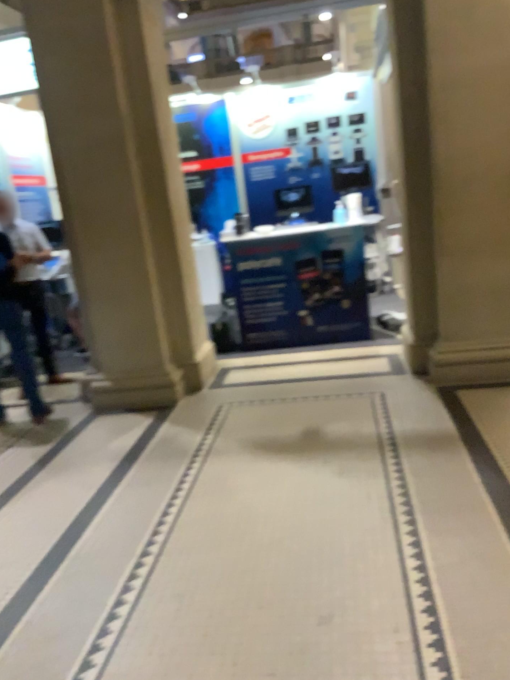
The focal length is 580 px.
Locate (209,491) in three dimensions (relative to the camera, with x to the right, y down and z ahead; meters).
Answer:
(-0.23, 0.79, 3.03)

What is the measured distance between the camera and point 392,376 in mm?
4399

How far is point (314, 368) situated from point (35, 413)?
217 centimetres

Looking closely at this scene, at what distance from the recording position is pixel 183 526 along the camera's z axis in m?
2.74

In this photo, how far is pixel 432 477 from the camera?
286 centimetres

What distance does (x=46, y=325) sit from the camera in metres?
4.67

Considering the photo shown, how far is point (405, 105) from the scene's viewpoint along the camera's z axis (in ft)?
12.8

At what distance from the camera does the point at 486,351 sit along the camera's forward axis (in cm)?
410

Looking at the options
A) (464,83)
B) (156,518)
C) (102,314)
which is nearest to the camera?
(156,518)

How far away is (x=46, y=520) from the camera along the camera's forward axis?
2.94 metres

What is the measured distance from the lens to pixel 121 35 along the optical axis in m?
4.04

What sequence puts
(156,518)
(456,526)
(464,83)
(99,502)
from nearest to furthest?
1. (456,526)
2. (156,518)
3. (99,502)
4. (464,83)

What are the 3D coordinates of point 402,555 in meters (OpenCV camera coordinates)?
(0.59, 0.86, 2.32)

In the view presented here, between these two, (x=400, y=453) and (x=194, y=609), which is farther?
(x=400, y=453)

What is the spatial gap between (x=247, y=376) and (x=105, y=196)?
5.79 feet

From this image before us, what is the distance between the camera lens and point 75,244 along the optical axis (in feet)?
14.2

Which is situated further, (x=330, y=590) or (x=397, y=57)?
(x=397, y=57)

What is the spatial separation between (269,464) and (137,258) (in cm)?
202

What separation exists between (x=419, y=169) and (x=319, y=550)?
2.78 meters

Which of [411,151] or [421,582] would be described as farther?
[411,151]

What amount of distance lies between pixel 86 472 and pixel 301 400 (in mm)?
1556

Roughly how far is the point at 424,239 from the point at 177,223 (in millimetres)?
1859

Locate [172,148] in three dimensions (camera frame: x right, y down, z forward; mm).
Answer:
(-636, -1476, 4448)
